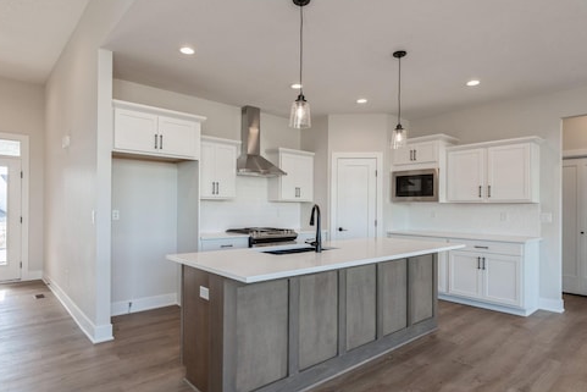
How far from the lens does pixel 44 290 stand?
5.06 metres

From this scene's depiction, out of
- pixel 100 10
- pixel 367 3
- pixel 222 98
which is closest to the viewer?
pixel 367 3

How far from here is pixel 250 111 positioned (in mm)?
5238

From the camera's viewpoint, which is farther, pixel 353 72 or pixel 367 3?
pixel 353 72

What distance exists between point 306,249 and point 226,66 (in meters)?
2.09

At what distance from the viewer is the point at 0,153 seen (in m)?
5.47

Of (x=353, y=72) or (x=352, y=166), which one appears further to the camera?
(x=352, y=166)

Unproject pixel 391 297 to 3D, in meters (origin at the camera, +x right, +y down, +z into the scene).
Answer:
(0.85, 0.89, 3.11)

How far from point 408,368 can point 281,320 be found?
1.24m

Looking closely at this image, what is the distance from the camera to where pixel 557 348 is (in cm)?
315

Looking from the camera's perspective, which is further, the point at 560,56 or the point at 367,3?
the point at 560,56

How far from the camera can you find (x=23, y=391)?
7.84ft

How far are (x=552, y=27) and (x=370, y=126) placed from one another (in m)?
2.86

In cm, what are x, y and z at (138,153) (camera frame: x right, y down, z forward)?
(-159, -43, 368)

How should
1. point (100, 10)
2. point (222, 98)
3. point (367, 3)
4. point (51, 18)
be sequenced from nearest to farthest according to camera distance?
1. point (367, 3)
2. point (100, 10)
3. point (51, 18)
4. point (222, 98)

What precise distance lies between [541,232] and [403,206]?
189 cm

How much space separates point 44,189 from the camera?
5.70 meters

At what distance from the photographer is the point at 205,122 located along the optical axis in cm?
495

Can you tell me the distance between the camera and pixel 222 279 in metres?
2.07

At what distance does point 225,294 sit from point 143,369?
129 centimetres

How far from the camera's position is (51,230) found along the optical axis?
5.14 metres

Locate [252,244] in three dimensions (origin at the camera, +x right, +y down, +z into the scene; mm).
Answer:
(-526, 622, 4520)

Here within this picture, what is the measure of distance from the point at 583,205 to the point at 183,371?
5585 mm
